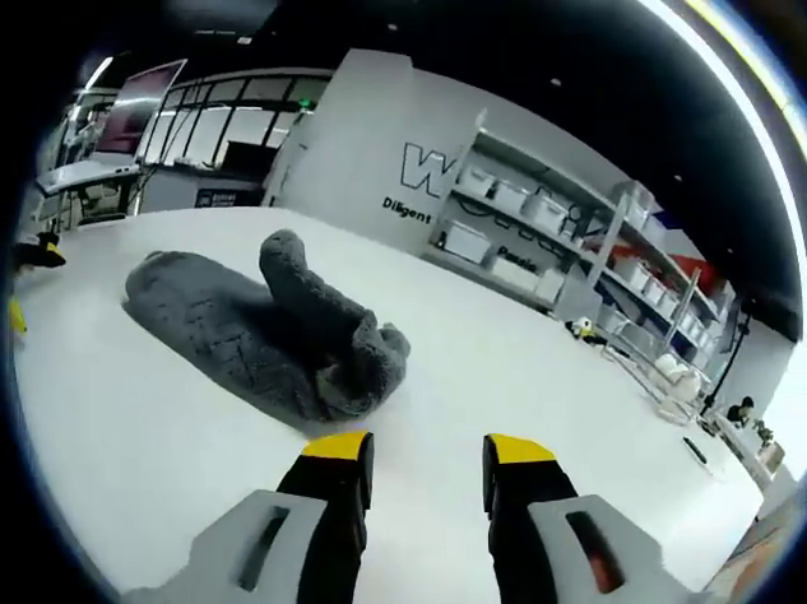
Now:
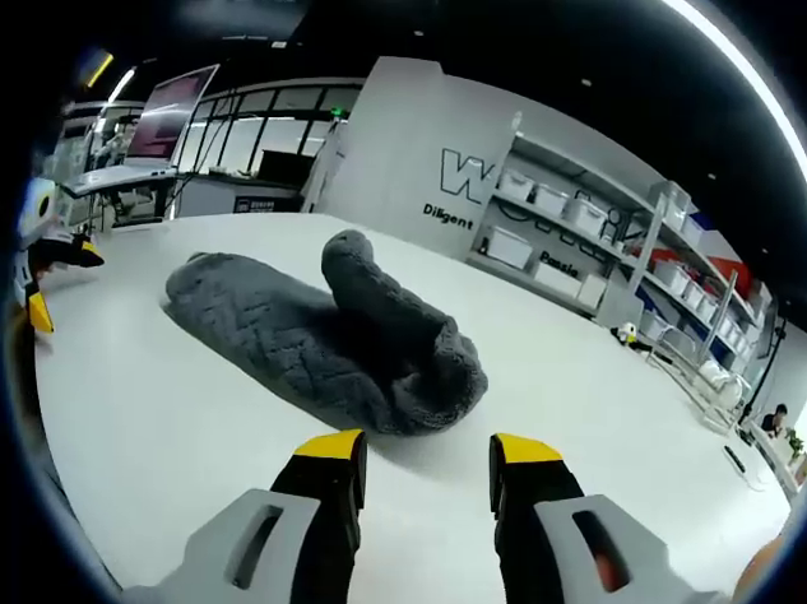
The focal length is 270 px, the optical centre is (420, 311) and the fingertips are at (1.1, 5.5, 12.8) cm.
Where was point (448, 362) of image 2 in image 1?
[362, 353]
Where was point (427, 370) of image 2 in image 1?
[346, 361]
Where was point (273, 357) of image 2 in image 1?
[215, 350]
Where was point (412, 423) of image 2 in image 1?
[332, 410]
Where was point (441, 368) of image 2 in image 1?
[357, 359]
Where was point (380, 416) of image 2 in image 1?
[306, 403]
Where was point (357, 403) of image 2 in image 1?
[286, 391]
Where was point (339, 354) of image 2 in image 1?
[270, 347]
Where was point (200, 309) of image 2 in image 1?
[155, 305]
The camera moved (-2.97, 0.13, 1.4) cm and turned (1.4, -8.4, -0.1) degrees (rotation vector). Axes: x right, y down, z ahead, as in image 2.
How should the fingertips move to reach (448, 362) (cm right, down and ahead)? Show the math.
Match in image 1: (362, 353)
Lens distortion: small
Without the rotation = (362, 353) rotated by (-1.4, 8.4, 0.1) degrees = (402, 359)
Parallax in x = 402 - 448 = -46 px
Pixels from centre = 402 - 420 = -18 px
Depth = (focal length · move right - pixels from centre · move ahead) / parallax = (270 · (-2.97) - (-18) · 1.4) / (-46) = (-801.9 - (-25.2)) / (-46) = -776.7 / (-46) = 16.9 cm
Right of the camera = (x - centre x) · depth / focal length = (448 - 420) · 16.9 / 270 = 1.8 cm
Down from the camera = (y - centre y) · depth / focal length = (362 - 311) · 16.9 / 270 = 3.2 cm
Offset = (right, down, depth) - fingertips = (1.8, 3.2, 16.9) - (1.1, 5.5, 12.8) = (0.7, -2.3, 4.1) cm
Between the fingers? no
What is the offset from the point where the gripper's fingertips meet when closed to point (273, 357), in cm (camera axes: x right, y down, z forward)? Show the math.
Match in image 1: (215, 350)
Lens distortion: too large to triangulate
Depth by eye ≈ 17.8 cm
Right of the camera ≈ -11.0 cm
Down from the camera ≈ 3.4 cm
Offset = (right, down, depth) - fingertips = (-11.0, 3.4, 17.8) - (1.1, 5.5, 12.8) = (-12.1, -2.1, 5.0) cm
Between the fingers? no
